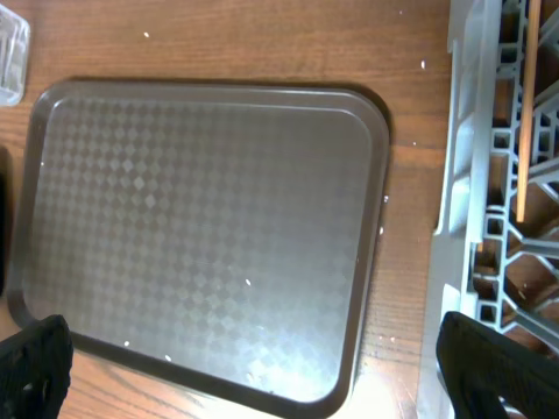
* **the point at (156, 133) range from camera:** 39.9 cm.
* **the point at (77, 162) depth estimate:** 42.4 cm.
* **camera-to-point at (276, 338) distance:** 35.7 cm.
* **viewer distance to the point at (530, 20):** 29.8 cm.
* **est. distance the point at (530, 20) to the point at (519, 177):** 11.8 cm.
* **distance between the point at (156, 133) and the point at (412, 374):** 33.8 cm.
* **distance the point at (77, 162) to the point at (26, 314):** 19.8 cm.
* **camera depth of the point at (412, 374):** 32.8 cm.
